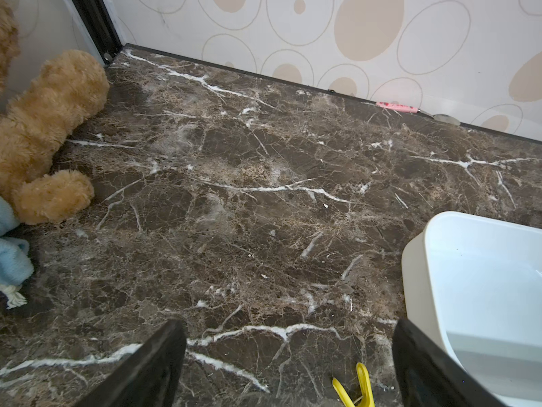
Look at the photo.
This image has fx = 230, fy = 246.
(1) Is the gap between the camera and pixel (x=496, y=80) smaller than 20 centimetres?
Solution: No
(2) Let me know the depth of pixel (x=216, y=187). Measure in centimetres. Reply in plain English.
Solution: Relative to the camera, pixel (x=216, y=187) sits at a depth of 30.0 centimetres.
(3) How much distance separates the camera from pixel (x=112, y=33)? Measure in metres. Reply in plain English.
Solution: Seen from the camera, pixel (x=112, y=33) lies at a depth of 0.411 metres.
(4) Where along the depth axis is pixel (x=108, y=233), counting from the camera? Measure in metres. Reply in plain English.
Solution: From the lens, pixel (x=108, y=233) is about 0.262 metres away.
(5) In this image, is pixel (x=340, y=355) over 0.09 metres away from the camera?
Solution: Yes
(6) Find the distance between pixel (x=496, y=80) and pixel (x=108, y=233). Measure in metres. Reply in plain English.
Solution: A straight line from pixel (x=496, y=80) to pixel (x=108, y=233) would be 0.647 metres long.
